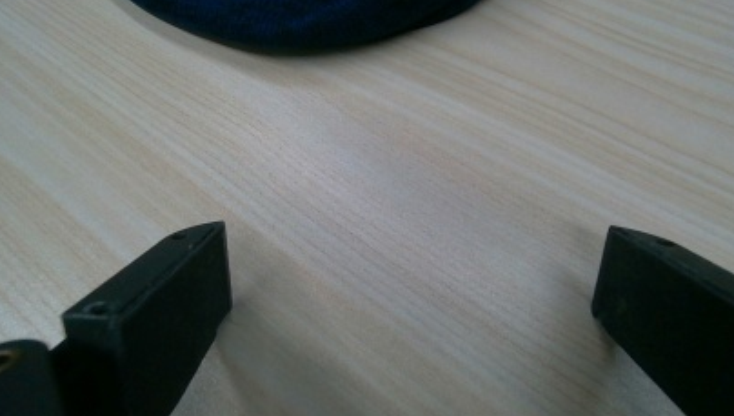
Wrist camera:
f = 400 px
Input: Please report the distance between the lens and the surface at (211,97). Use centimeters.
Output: It's roughly 13.3cm from the lens.
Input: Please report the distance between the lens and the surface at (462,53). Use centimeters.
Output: Roughly 14.1cm.
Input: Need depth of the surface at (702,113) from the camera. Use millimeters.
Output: Somewhere near 127mm.
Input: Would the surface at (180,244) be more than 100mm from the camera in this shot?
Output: no
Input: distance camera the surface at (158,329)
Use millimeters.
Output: I'd say 61mm.
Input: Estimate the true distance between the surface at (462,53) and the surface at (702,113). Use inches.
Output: roughly 3.2in
